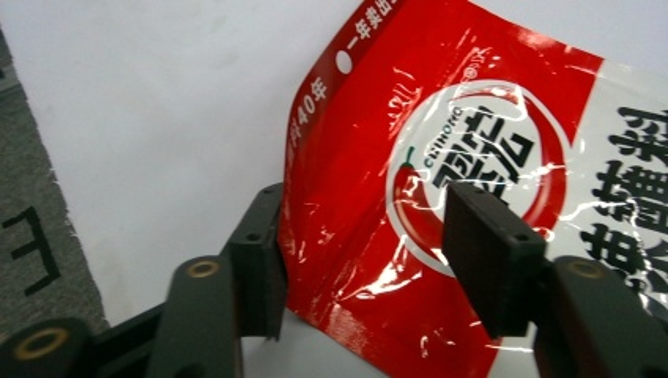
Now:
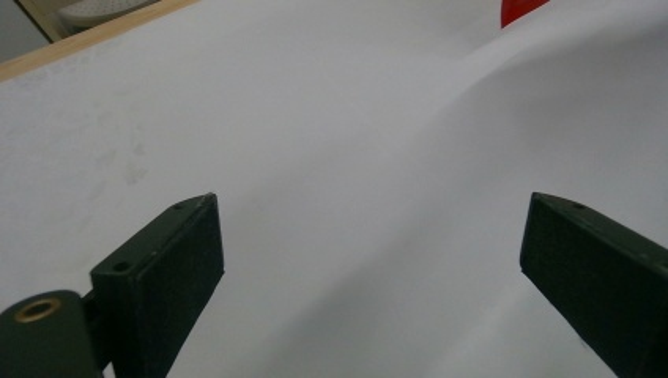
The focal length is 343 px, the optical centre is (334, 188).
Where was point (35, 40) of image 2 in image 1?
out of view
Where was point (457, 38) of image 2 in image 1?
out of view
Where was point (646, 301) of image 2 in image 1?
on the gripper
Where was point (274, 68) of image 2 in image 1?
out of view
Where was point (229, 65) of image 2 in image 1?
out of view
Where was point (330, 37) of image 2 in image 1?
out of view
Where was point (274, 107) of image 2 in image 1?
out of view
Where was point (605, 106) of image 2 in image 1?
out of view
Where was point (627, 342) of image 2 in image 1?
on the gripper
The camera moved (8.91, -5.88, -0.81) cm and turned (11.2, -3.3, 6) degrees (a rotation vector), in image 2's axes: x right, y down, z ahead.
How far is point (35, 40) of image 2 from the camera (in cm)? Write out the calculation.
In image 1: out of view, so can't triangulate
Depth ≈ 102.9 cm
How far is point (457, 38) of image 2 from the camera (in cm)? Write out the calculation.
In image 1: out of view, so can't triangulate
Depth ≈ 25.3 cm
